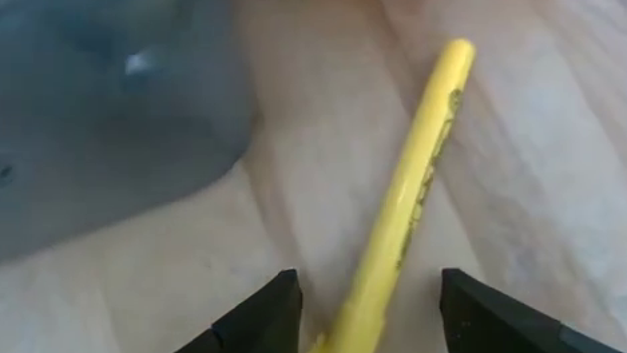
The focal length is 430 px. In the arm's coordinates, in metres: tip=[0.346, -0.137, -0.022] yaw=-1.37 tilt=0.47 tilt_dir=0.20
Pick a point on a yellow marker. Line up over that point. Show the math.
Yellow marker: at (408, 207)
Where the gripper would land: (364, 286)
Offset right in the image: about 0.010 m
Offset up in the image: about 0.018 m
Image right, in the arm's axes = (cos(yaw), sin(yaw)) = (cos(-1.37), sin(-1.37)) = (0.199, -0.980)
Image up, in the arm's axes = (-sin(yaw), cos(yaw)) = (0.980, 0.199)
Move = offset right * image right + offset up * image up = 0.010 * (0.199, -0.980) + 0.018 * (0.980, 0.199) = (0.020, -0.006) m
New position = tip + move = (0.346, -0.137) + (0.020, -0.006) = (0.366, -0.143) m
Length of the move = sqrt(0.020^2 + (-0.006)^2) = 0.021 m
Lined up before the move (within 0.02 m)? 0.021 >= 0.02, so no
